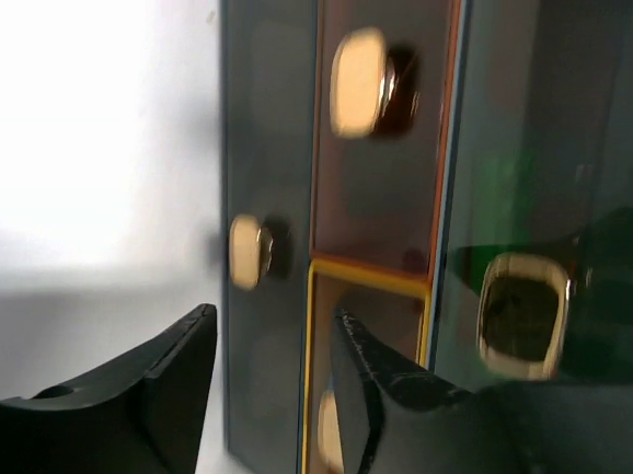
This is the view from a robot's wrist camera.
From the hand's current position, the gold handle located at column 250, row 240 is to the left.
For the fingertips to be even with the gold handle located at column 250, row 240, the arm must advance 8 cm.
